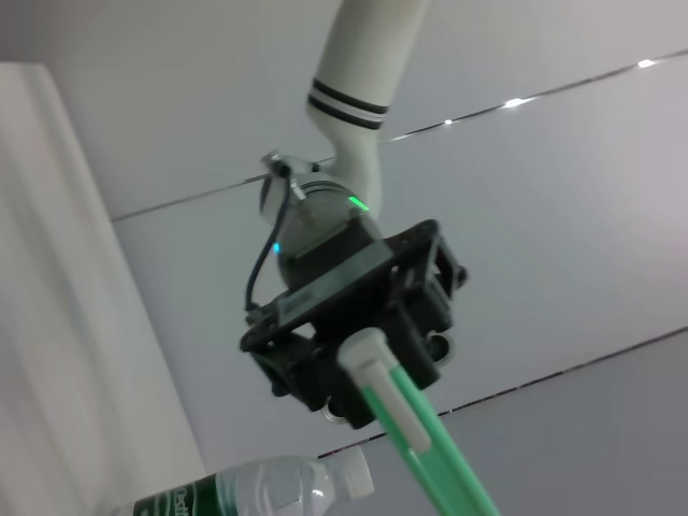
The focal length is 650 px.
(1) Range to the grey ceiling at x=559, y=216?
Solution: 92.7 cm.
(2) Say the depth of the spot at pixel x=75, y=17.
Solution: 74.2 cm.
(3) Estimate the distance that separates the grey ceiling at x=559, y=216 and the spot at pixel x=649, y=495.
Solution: 38.1 cm.
